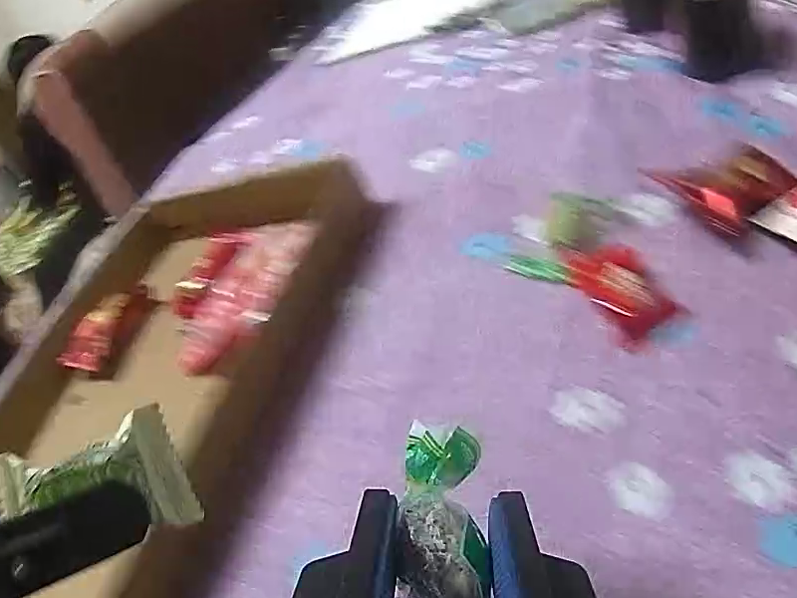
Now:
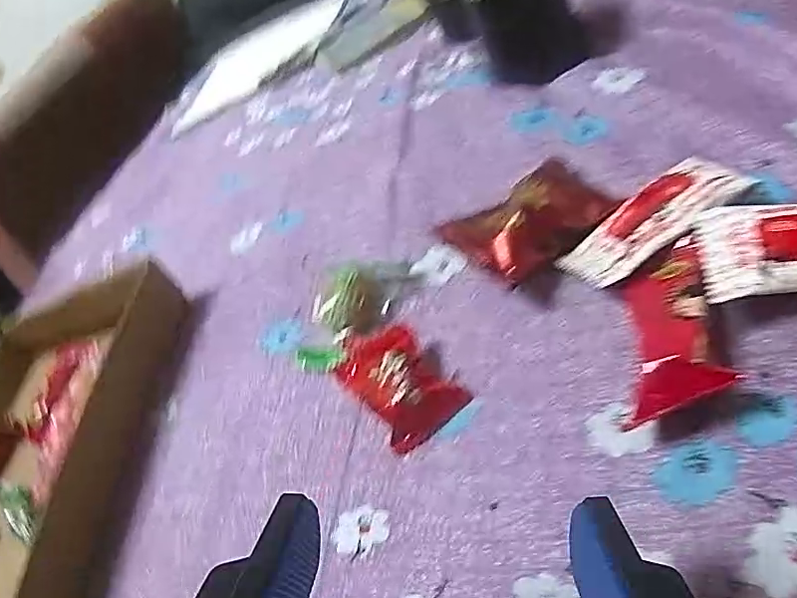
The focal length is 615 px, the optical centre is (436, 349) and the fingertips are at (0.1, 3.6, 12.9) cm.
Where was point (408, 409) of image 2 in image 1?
[642, 315]
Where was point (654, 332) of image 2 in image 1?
out of view
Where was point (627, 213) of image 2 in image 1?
out of view
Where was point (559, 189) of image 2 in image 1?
[766, 166]
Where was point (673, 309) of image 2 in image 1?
out of view
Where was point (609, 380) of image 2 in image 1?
out of view
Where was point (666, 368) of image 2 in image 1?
out of view
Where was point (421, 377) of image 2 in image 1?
[651, 291]
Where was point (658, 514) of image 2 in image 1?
out of view
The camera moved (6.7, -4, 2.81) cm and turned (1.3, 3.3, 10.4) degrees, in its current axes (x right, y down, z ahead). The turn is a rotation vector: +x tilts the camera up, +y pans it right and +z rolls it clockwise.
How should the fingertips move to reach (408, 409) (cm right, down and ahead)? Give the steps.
Match in image 1: (642, 315)
Lens distortion: small
With the camera's turn undone = (642, 315) rotated by (-1.3, -3.3, -10.4) degrees = (595, 297)
Disparity in x = 595 − 408 = 187 px
Pixels from centre = 595 − 436 = 159 px
Depth = (focal length × move right − pixels from centre × move ahead) ÷ disparity = (615 × 6.7 − 159 × 2.81) ÷ 187 = (4120.5 − 446.79) ÷ 187 = 3673.71 ÷ 187 = 19.6 cm
Right of the camera = (x − centre x) × depth ÷ focal length = (408 − 436) × 19.6 ÷ 615 = -0.9 cm
Down from the camera = (y − centre y) × depth ÷ focal length = (409 − 349) × 19.6 ÷ 615 = 1.9 cm
From the fingertips = (right, down, depth) − fingertips = (-0.9, 1.9, 19.6) − (0.1, 3.6, 12.9) = (-1.0, -1.7, 6.7) cm
Between the fingers? no
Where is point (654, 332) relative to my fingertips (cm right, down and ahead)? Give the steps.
Match in image 1: out of view, so can't triangulate
Estimated depth ≈ 16.5 cm
Right of the camera ≈ 6.1 cm
Down from the camera ≈ -0.5 cm
From the fingertips = (right, down, depth) − fingertips = (6.1, -0.5, 16.5) − (0.1, 3.6, 12.9) = (6.0, -4.1, 3.6) cm
Between the fingers? no
